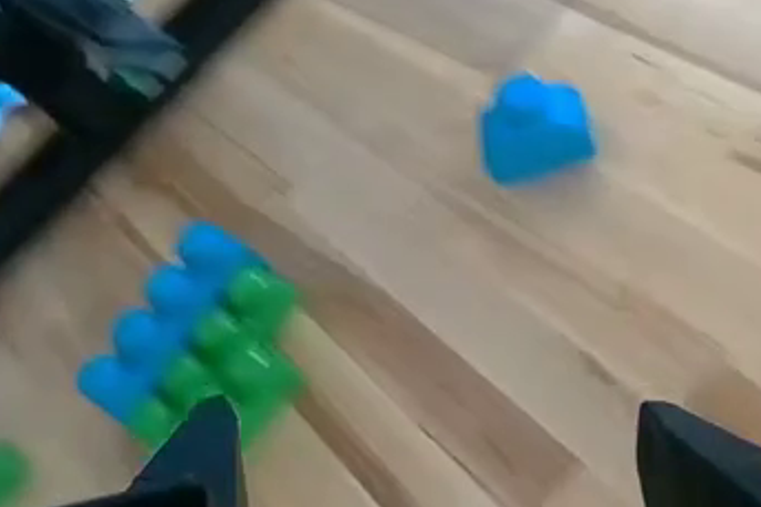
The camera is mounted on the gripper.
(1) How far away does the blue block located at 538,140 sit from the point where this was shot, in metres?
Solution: Its depth is about 0.406 metres.
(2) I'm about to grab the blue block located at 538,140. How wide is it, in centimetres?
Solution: Best guess: 6.0 centimetres.
